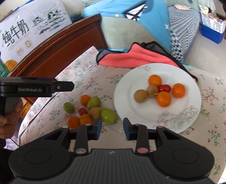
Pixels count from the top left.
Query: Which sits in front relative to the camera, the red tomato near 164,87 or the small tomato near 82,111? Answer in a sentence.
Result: I'd say the red tomato.
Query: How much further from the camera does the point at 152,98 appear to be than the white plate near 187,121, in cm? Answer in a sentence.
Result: That's about 6.7cm.
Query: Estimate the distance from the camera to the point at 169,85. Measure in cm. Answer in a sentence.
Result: The point at 169,85 sits about 22.5cm away.
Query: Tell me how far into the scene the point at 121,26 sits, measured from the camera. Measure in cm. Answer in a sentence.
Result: I'd estimate 35.3cm.
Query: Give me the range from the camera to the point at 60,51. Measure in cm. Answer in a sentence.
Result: Its depth is about 34.7cm.
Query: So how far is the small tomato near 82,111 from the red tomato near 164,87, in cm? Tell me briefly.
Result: Somewhere around 19.4cm.
